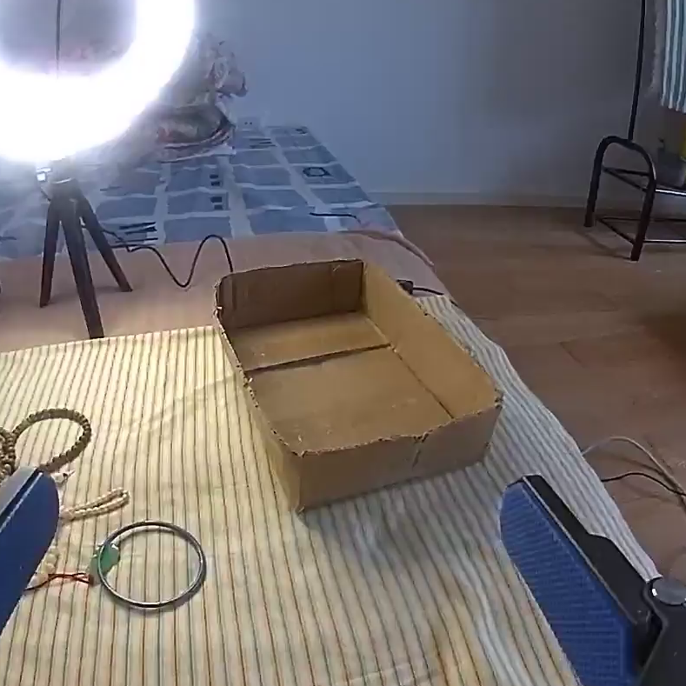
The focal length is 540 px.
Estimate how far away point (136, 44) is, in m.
0.47
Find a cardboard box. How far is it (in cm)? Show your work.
Position in the image: (364, 396)
Edge pixels: (252, 401), (449, 336)
Size in pixels = √((449 - 252)² + (401 - 336)²) = 207 px
Physical size ≈ 17.9 cm
Distance from the camera = focal length · physical size / size in pixels = 540 · 17.9 / 207 = 46.7 cm
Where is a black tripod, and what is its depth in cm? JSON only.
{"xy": [69, 208], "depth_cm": 54.5}
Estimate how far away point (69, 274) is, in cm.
70.8
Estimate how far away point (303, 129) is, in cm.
167.8
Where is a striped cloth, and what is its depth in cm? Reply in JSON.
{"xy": [364, 670], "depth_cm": 25.2}
